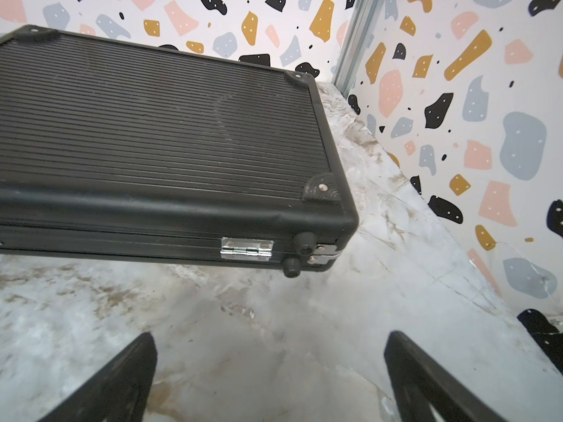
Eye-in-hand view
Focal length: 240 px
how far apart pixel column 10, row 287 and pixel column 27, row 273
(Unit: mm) 10
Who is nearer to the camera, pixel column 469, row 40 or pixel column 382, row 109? pixel column 469, row 40
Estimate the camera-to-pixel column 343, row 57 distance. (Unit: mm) 432
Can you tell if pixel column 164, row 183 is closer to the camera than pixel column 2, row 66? yes
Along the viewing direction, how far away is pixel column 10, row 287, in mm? 139
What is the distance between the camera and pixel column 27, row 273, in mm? 146
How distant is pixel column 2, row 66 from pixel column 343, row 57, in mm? 443
